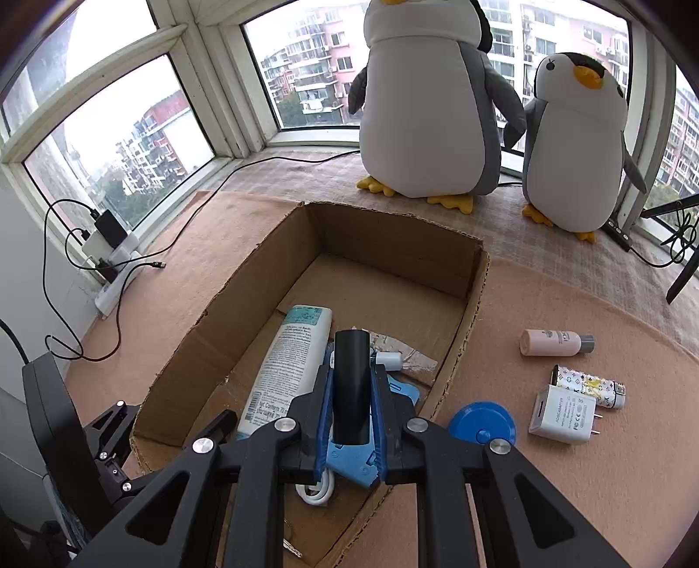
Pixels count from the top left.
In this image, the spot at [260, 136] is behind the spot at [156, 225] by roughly 7.0cm.
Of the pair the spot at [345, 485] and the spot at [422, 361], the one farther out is the spot at [422, 361].
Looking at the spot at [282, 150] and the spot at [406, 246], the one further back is the spot at [282, 150].
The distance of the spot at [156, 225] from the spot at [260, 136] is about 29.0cm.
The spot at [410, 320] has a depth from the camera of 21.1cm.
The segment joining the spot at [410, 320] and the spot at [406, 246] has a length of 6.0cm.
